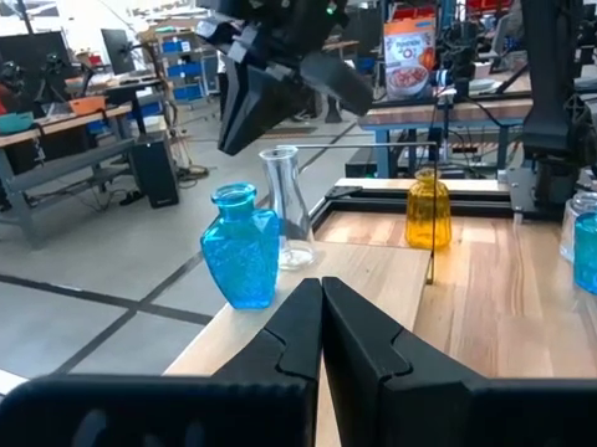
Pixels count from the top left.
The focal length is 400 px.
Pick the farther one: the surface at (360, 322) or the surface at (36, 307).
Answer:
Probably the surface at (36, 307).
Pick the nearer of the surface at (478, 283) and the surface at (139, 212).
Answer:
That's the surface at (478, 283).
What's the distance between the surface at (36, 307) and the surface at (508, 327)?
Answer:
Close to 246 centimetres.
